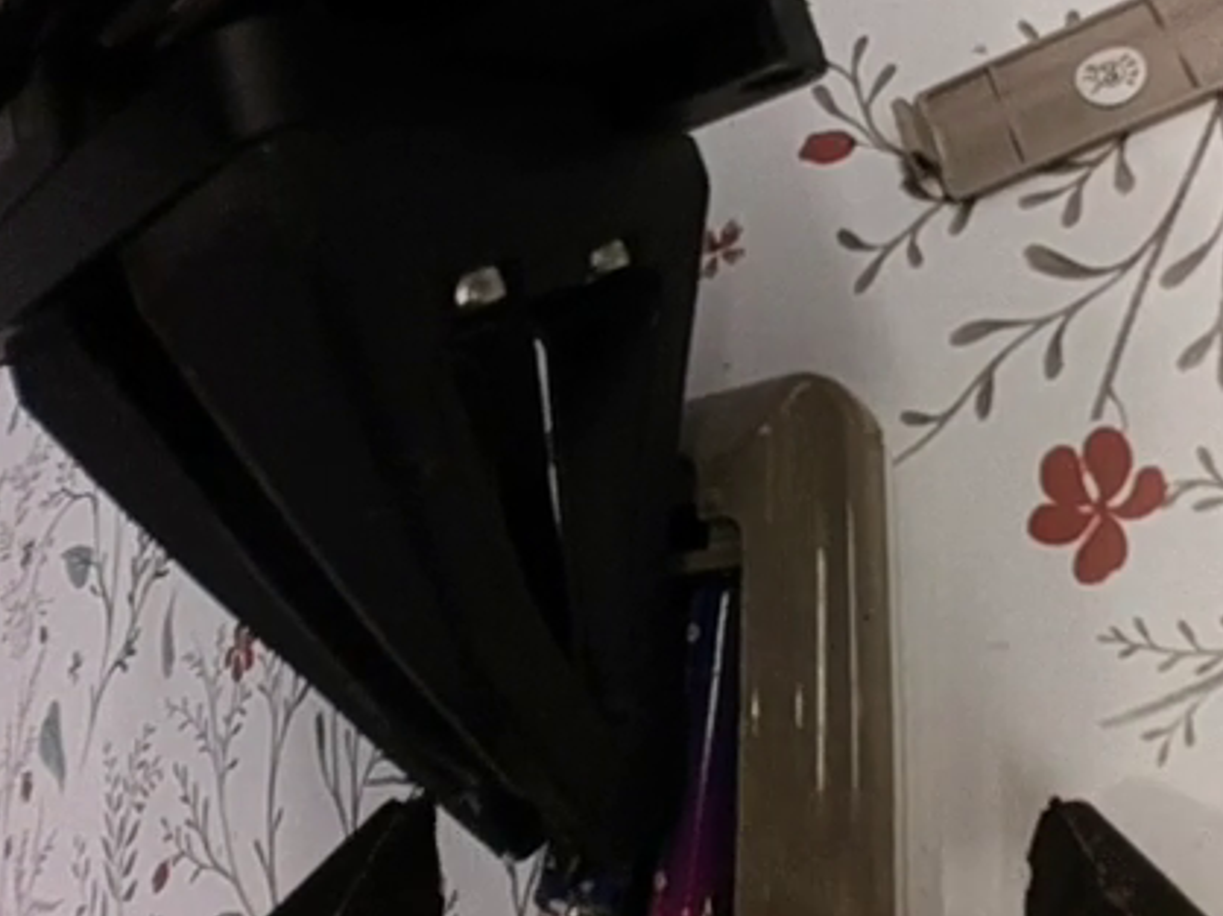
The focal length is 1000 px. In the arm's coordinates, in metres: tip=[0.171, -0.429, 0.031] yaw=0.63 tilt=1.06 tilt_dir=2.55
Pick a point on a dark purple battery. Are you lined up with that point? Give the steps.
Dark purple battery: pixel (691, 902)
Where the gripper would land, going straight down: (765, 855)
Gap right in the picture ≈ -0.009 m
Gap up in the picture ≈ -0.006 m
Picture right, in the arm's axes = (cos(yaw), sin(yaw)) = (cos(0.63), sin(0.63)) = (0.808, 0.589)
Picture up, in the arm's axes = (-sin(yaw), cos(yaw)) = (-0.589, 0.808)
Move = gap right * picture right + gap up * picture up = -0.009 * (0.808, 0.589) + (-0.006) * (-0.589, 0.808) = (-0.004, -0.010) m
Goal = tip + move = (0.171, -0.429) + (-0.004, -0.010) = (0.167, -0.439) m
Length of the move = sqrt((-0.004)^2 + (-0.010)^2) = 0.011 m
Lined up (within 0.02 m)? 0.011 < 0.02, so yes
